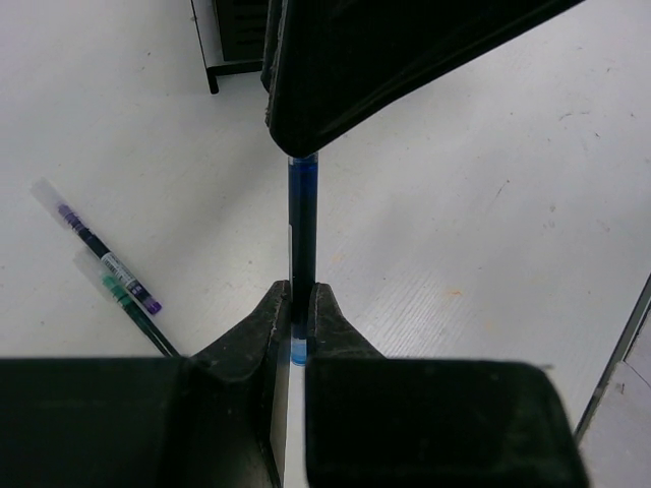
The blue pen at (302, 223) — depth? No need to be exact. The distance between the lens and the blue pen at (302, 223) is 0.13 m.
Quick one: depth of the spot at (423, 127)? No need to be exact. The spot at (423, 127) is at a depth of 0.37 m.
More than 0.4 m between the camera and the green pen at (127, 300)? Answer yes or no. No
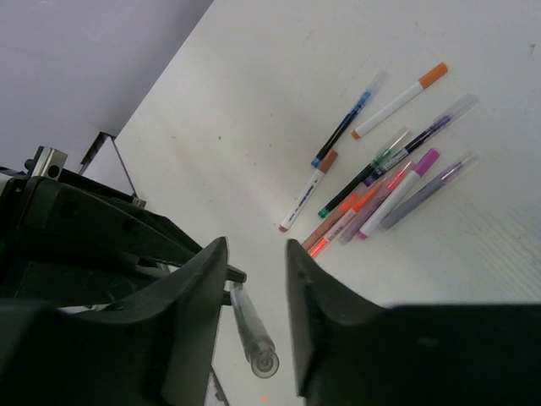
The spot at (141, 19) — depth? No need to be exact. The distance between the lens and the spot at (141, 19) is 0.63 m.
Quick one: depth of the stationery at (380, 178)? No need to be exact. The stationery at (380, 178) is at a depth of 0.38 m.
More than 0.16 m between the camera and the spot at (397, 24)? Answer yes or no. Yes
